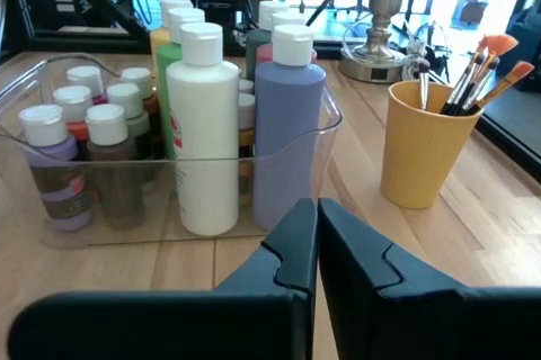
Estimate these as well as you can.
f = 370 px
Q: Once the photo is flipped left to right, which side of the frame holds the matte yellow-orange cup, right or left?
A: Left
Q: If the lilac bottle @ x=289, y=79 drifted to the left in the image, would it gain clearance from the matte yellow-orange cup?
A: Yes
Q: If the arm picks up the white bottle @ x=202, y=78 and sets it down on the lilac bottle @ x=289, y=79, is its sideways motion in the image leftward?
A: No
